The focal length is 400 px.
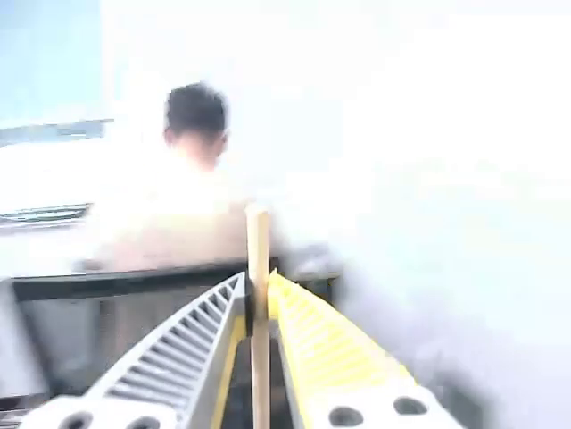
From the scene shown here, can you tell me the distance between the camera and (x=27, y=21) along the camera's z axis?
2587 mm

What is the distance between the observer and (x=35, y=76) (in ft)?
8.597

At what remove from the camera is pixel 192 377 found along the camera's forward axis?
84mm

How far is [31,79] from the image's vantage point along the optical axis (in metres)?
2.623

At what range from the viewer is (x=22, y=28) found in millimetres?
2593

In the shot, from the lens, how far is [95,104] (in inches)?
101.98
